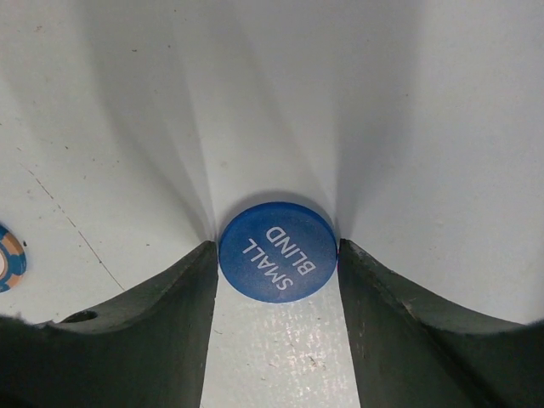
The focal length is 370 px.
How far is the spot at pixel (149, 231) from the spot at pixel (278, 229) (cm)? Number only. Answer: 5.2
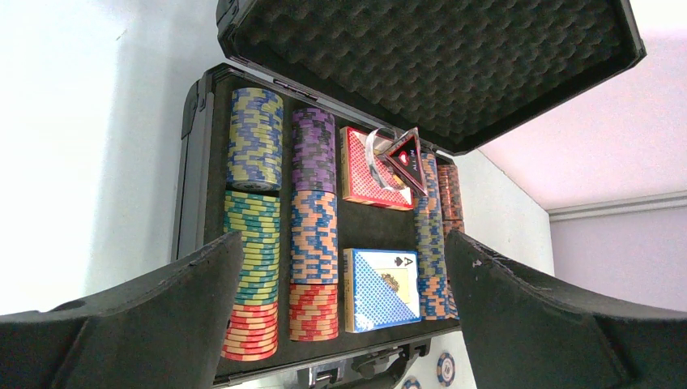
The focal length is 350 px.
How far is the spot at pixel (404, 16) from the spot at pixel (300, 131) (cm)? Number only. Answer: 11.8
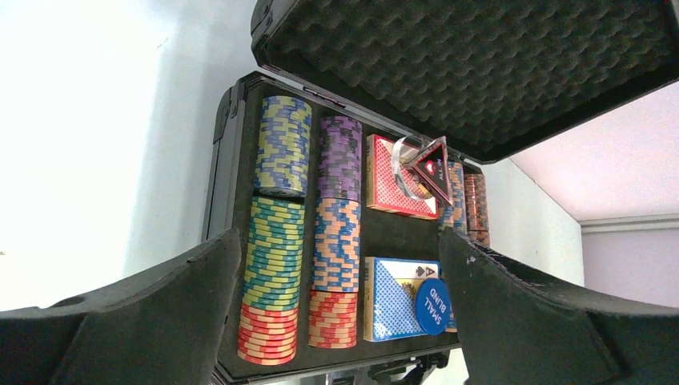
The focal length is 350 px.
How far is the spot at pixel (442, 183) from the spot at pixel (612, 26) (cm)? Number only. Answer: 18.1
